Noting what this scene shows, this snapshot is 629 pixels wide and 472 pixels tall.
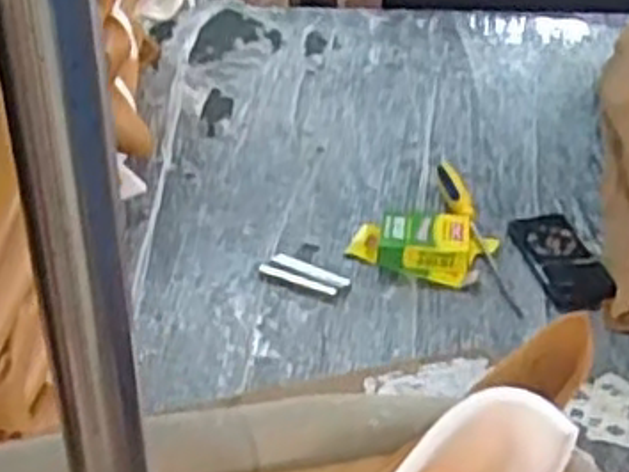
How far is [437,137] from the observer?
157.7 cm

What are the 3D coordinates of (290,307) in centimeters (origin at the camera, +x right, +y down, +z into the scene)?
(-2.9, 8.6, 128.0)

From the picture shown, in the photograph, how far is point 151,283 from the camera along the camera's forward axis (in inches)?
50.25

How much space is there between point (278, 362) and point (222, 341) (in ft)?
0.23

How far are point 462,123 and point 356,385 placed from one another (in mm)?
899

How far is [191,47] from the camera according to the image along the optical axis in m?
1.81

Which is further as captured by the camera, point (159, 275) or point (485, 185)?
point (485, 185)

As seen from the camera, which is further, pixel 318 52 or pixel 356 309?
pixel 318 52

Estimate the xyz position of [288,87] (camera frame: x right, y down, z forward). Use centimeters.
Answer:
(-4.0, -22.9, 167.8)

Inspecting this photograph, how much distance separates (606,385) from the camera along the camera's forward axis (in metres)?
1.18

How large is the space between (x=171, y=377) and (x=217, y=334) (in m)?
0.09

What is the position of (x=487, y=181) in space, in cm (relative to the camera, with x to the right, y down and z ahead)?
(23.6, -7.3, 147.7)

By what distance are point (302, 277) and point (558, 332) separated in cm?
74.0

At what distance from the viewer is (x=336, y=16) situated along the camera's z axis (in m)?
1.87

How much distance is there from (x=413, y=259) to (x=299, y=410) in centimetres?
68.7

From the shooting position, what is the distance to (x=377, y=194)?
1.47 m

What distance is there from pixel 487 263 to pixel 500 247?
0.04 metres

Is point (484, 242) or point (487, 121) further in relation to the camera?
point (487, 121)

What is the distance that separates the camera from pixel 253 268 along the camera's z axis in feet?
4.39

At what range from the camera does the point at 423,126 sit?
1.60m

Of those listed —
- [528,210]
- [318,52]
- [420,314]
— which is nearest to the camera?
[420,314]

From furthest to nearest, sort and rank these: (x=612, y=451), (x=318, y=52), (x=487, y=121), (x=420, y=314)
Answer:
(x=318, y=52), (x=487, y=121), (x=420, y=314), (x=612, y=451)

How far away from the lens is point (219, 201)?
1.44 m
